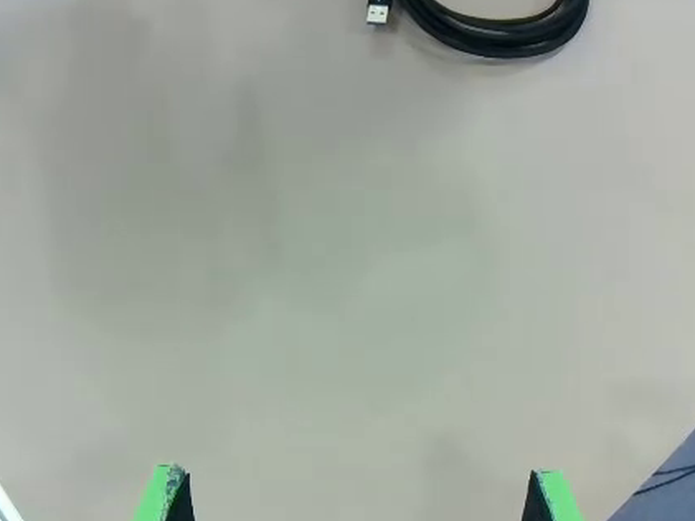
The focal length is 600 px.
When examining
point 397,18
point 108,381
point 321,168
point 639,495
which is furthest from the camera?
point 639,495

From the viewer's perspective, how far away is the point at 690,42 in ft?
1.21

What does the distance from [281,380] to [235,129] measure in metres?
0.15

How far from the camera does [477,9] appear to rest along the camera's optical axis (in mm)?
368

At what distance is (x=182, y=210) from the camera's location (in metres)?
0.33

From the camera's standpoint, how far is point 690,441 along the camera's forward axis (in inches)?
45.78

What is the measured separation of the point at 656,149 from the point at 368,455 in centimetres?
26.3

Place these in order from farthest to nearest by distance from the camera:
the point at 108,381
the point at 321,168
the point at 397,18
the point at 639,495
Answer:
the point at 639,495, the point at 397,18, the point at 321,168, the point at 108,381

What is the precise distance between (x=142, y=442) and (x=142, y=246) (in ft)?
0.36

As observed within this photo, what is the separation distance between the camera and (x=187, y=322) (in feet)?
1.04

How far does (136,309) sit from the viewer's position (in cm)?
31.9

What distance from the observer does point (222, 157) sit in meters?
0.34

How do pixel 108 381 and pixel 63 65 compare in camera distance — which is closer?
pixel 108 381

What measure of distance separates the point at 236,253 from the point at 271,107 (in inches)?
3.59

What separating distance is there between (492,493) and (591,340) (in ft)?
0.34

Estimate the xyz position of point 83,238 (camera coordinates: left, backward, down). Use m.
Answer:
(0.155, -0.329, -0.015)

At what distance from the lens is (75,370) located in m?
0.31

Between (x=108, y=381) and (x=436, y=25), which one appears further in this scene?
(x=436, y=25)

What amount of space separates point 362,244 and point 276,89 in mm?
110

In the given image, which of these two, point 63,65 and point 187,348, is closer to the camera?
point 187,348

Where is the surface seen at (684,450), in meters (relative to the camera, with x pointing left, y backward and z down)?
(-0.770, -1.158, 0.419)

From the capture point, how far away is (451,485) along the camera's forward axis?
30.0 centimetres

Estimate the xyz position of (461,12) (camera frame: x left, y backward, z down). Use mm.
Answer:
(-75, -367, -165)
